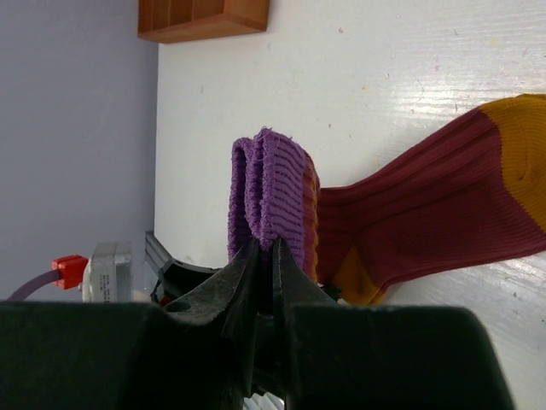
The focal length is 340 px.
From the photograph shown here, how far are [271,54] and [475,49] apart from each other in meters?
0.21

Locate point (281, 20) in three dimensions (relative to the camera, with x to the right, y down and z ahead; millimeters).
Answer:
(1, -182, 332)

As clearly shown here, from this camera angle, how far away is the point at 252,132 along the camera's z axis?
0.39 metres

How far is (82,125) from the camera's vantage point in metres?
0.65

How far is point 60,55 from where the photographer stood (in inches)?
23.46

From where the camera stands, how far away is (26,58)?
22.50 inches

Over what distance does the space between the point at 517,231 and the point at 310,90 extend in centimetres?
20.1

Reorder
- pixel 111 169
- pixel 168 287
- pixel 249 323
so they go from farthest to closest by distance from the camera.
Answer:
1. pixel 111 169
2. pixel 168 287
3. pixel 249 323

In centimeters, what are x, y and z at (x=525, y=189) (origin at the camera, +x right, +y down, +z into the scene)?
(12.8, -0.7, 17.2)

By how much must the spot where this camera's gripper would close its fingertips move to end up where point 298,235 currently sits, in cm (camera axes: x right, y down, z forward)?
(1.3, -0.4, 0.2)

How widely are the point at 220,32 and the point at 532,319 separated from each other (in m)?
0.41

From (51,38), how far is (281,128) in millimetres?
516

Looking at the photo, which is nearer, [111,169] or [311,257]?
[311,257]

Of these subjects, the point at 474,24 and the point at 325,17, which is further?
the point at 325,17

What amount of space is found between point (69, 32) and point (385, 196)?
651mm

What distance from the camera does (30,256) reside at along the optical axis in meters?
0.66

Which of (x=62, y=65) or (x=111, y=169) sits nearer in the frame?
(x=62, y=65)

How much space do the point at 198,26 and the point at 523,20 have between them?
0.33 m

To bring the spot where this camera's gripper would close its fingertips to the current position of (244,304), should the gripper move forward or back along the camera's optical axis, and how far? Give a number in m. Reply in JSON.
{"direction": "back", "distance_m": 0.059}

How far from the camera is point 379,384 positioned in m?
0.03

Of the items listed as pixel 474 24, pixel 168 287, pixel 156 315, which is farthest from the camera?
pixel 168 287

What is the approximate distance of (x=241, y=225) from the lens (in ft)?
0.48

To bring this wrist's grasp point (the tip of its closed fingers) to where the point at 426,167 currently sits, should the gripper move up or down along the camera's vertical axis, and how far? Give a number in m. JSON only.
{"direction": "up", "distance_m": 0.041}

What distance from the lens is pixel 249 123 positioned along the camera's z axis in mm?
393

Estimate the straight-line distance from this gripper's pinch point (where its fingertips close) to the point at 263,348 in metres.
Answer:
0.11

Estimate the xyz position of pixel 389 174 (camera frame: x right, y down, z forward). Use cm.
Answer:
(7.6, -2.0, 23.3)

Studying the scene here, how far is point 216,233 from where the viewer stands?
48.1 centimetres
